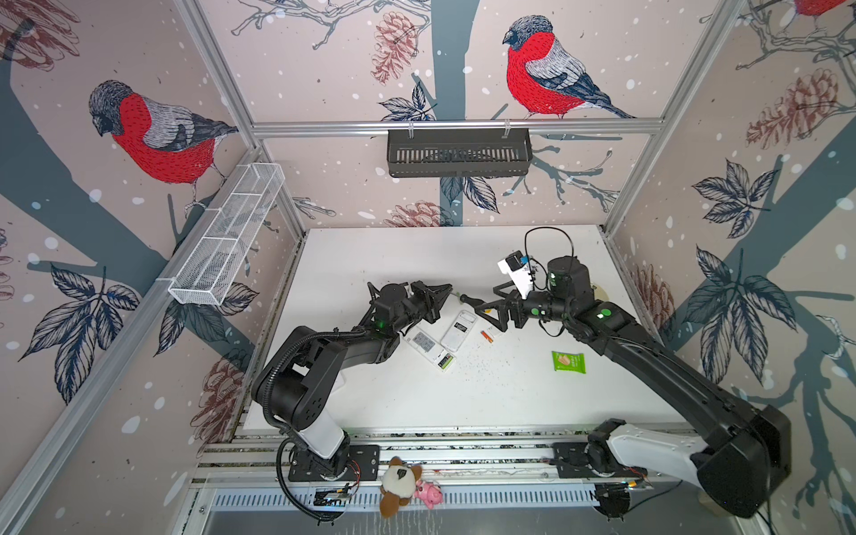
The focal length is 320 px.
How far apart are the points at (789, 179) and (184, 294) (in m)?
1.204
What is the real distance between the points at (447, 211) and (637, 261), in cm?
67.8
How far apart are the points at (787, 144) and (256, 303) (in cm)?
132.8
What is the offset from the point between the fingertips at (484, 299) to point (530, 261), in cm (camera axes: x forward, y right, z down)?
-9.5, 7.7, -8.8
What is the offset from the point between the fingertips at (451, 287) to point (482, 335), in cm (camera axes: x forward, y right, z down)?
9.0, 9.4, 14.7
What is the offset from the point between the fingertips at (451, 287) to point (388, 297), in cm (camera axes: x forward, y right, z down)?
-15.9, -14.1, 0.6
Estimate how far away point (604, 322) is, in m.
0.544
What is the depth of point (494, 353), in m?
0.919
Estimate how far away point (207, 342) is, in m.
0.790
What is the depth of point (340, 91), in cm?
88.7
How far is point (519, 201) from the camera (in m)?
1.190
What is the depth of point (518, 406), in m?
0.827
